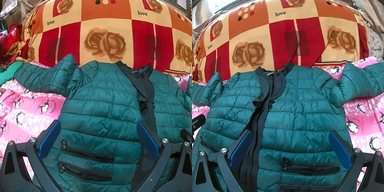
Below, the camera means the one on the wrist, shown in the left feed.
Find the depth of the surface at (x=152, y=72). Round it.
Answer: The surface at (x=152, y=72) sits about 35 cm away.
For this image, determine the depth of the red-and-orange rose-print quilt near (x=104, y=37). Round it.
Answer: 37 cm or so.
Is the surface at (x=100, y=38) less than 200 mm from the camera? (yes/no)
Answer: no
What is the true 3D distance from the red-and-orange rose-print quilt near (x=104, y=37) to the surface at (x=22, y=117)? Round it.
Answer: Roughly 49 cm in a straight line.
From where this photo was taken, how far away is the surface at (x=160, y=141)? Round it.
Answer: Its depth is about 6 cm.
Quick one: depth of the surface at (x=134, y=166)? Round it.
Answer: The camera is 13 cm from the surface at (x=134, y=166).
